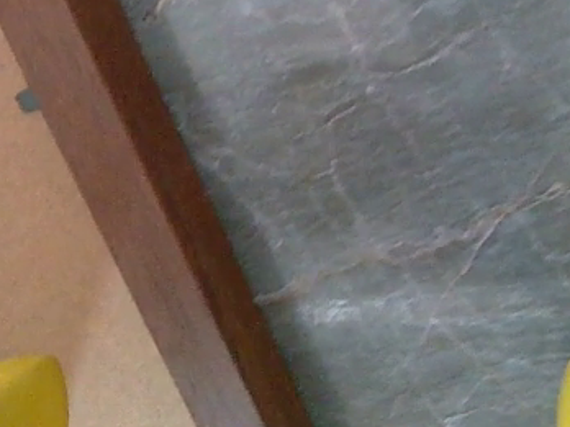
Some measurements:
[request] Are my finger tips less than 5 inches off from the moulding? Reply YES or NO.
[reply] YES
